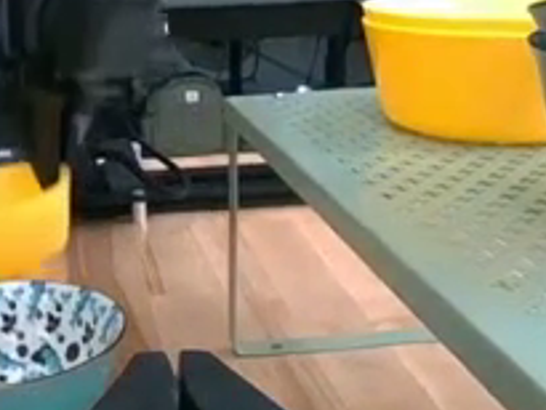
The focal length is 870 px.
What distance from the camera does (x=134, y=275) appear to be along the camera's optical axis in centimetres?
62.5

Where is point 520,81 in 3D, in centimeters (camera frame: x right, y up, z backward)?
(9.4, 4.8, -36.8)

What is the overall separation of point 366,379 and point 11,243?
0.730 ft

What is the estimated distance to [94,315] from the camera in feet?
1.46

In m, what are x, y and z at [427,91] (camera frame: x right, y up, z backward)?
(0.061, 0.047, -0.379)

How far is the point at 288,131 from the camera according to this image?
402 mm

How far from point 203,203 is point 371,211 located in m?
0.49

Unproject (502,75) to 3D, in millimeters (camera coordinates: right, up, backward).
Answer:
(87, 50, -366)

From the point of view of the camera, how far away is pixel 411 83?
381 mm

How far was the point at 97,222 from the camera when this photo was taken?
73.5 centimetres

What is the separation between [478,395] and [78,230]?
36.2 cm

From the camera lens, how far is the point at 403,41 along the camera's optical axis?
0.37 metres

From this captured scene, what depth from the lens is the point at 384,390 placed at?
48.8cm

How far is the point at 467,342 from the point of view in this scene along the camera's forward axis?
0.729 ft

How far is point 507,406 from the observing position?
0.668 ft

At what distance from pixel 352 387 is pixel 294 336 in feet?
0.22
